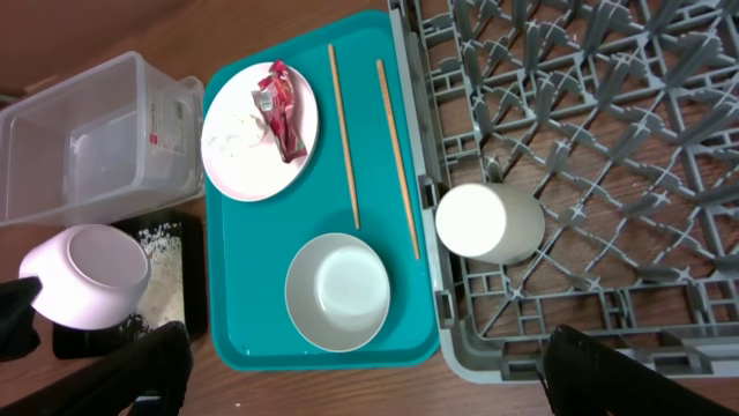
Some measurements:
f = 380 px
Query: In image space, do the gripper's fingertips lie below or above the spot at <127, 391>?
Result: Above
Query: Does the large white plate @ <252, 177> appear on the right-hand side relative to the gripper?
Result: No
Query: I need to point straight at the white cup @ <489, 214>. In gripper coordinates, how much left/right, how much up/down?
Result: Right: 9 centimetres and down: 5 centimetres
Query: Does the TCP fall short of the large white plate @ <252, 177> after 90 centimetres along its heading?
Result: No
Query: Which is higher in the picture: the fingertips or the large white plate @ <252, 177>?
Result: The large white plate @ <252, 177>
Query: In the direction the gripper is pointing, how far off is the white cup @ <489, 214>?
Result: Around 18 centimetres
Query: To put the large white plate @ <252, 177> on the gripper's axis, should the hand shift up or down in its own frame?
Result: Down
